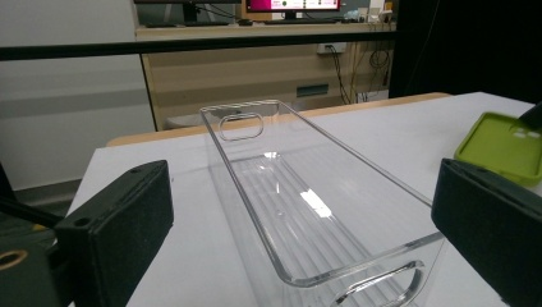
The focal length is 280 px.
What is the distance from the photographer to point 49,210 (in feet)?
4.34

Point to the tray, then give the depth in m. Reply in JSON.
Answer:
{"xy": [307, 211], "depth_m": 0.266}

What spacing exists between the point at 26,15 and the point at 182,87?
63.7 centimetres

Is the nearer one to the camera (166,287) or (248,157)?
(166,287)

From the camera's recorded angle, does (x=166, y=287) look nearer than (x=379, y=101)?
Yes

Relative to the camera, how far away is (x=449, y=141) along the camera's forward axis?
41.0 centimetres

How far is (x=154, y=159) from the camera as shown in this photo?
1.215ft

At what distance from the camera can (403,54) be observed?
1451 mm

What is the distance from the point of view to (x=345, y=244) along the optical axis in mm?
227

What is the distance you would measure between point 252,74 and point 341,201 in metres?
1.37

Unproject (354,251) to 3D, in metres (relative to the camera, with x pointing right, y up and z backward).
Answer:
(0.066, -0.078, -0.220)

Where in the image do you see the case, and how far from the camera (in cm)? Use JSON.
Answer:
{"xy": [501, 146], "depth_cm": 32.6}

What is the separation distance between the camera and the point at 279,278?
11.4cm

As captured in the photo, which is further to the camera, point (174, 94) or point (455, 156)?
point (174, 94)

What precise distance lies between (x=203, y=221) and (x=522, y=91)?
154.1 centimetres

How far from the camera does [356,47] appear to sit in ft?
5.48

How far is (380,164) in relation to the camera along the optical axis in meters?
0.35

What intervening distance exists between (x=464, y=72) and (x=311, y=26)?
2.761 feet

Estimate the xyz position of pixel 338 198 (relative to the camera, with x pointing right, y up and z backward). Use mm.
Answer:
(60, -41, -250)
